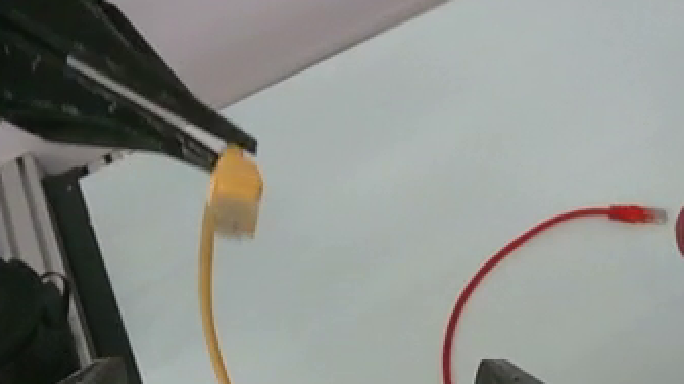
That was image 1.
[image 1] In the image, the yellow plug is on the left.
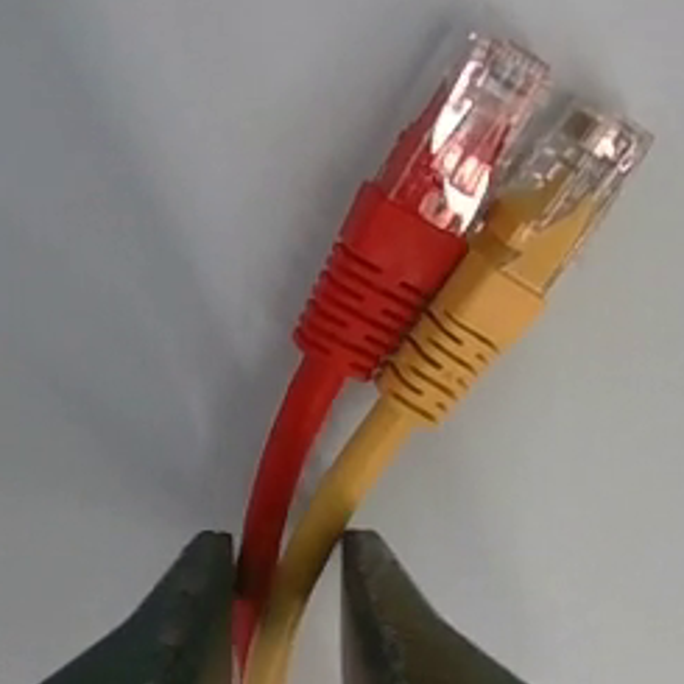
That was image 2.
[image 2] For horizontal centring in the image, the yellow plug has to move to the left.
